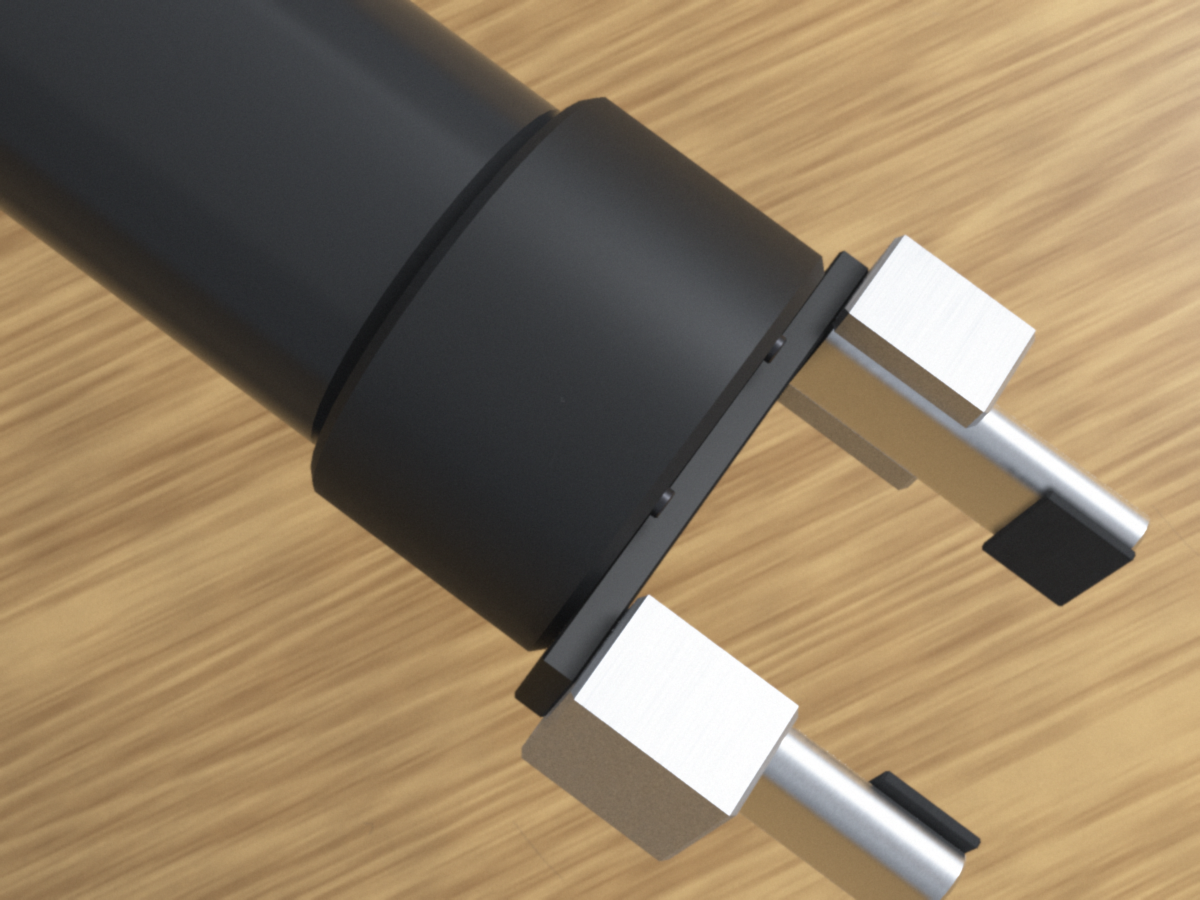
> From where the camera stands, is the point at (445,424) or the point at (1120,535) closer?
the point at (445,424)
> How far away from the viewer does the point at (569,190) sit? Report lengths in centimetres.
about 24.9 cm
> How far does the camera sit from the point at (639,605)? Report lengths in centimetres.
about 25.0 cm
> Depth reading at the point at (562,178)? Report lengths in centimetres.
about 24.9 cm
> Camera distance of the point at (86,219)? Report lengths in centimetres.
about 26.2 cm
